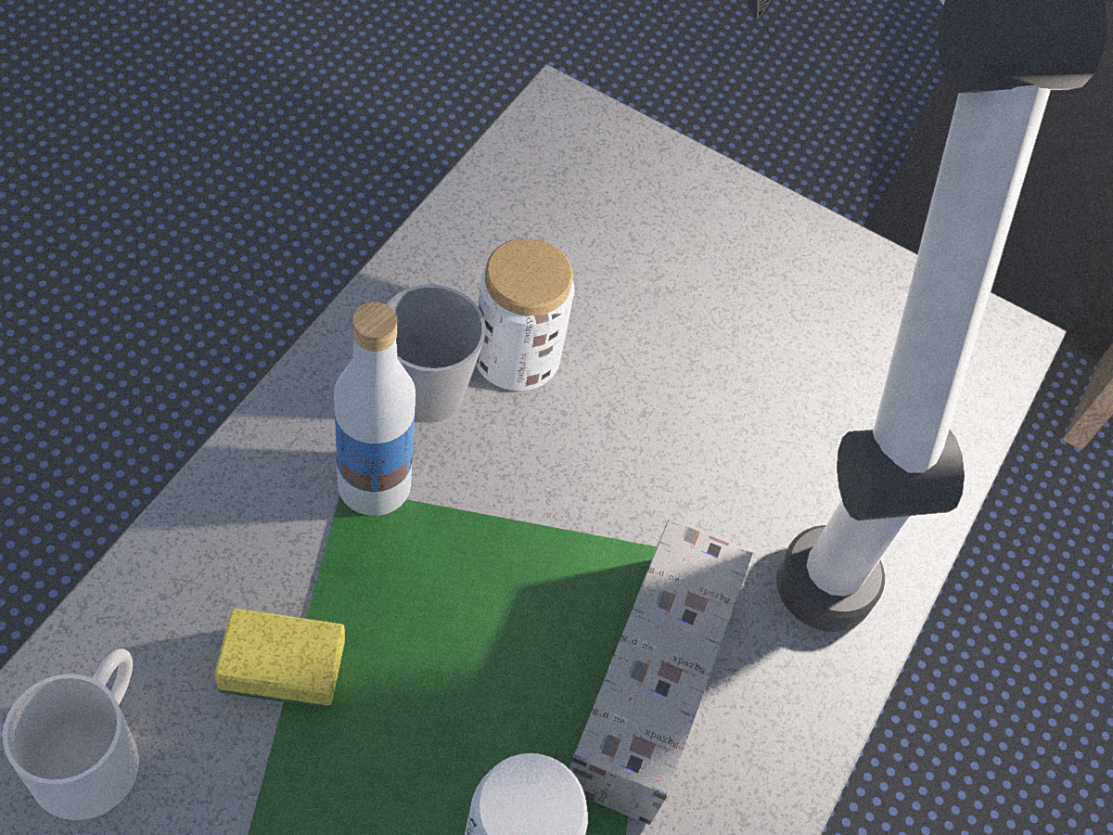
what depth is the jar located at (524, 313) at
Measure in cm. 111.6 centimeters
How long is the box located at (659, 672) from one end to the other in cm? 21.7 centimeters
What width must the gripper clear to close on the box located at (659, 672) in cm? 7.0 centimeters
